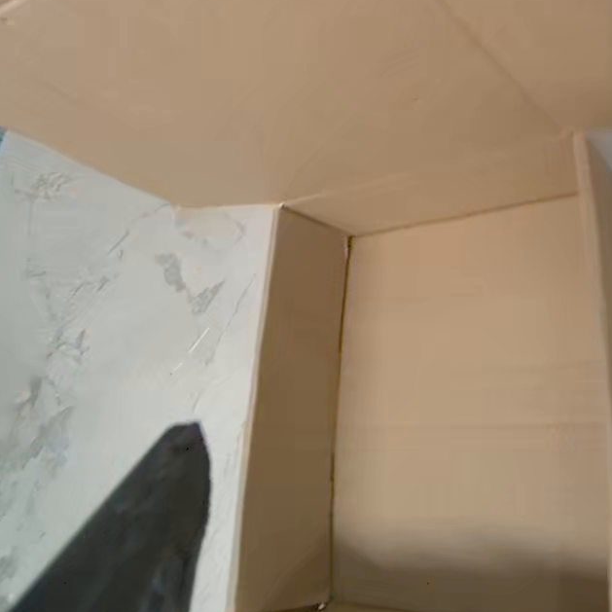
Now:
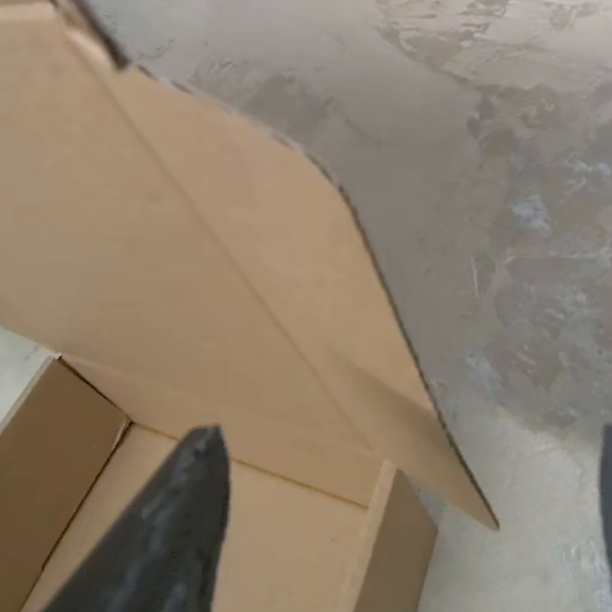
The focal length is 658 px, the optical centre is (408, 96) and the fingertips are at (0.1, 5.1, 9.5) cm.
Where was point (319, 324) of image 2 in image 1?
[528, 7]
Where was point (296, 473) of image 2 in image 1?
[500, 199]
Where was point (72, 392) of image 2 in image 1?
[303, 228]
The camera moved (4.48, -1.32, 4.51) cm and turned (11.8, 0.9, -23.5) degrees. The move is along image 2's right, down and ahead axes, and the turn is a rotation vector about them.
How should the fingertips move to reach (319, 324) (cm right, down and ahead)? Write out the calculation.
Match in image 1: (528, 7)
Lens distortion: small
Without the rotation = (528, 7) rotated by (-11.8, -0.9, 23.5) degrees = (516, 192)
Parallax in x = 516 - 319 = 197 px
Pixels from centre = 516 - 408 = 108 px
Depth = (focal length * move right - pixels from centre * move ahead) / parallax = (658 * 4.48 - 108 * 4.51) / 197 = (2947.84 - 487.08) / 197 = 2460.76 / 197 = 12.5 cm
Right of the camera ~ -1.7 cm
Down from the camera ~ 4.0 cm
Offset = (right, down, depth) - fingertips = (-1.7, 4.0, 12.5) - (0.1, 5.1, 9.5) = (-1.8, -1.1, 3.0) cm
Would the fingertips close on that exact spot? no
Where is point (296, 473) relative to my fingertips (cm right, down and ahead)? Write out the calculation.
Match in image 1: (500, 199)
Lens distortion: small
Without the rotation = (500, 199) rotated by (-11.8, -0.9, 23.5) degrees = (415, 369)
Parallax in x = 415 - 296 = 119 px
Pixels from centre = 415 - 408 = 7 px
Depth = (focal length * move right - pixels from centre * move ahead) / parallax = (658 * 4.48 - 7 * 4.51) / 119 = (2947.84 - 31.57) / 119 = 2916.27 / 119 = 24.5 cm
Right of the camera ~ -4.2 cm
Down from the camera ~ 13.1 cm
Offset = (right, down, depth) - fingertips = (-4.2, 13.1, 24.5) - (0.1, 5.1, 9.5) = (-4.3, 8.0, 15.0) cm
Would the fingertips close on that exact spot? no
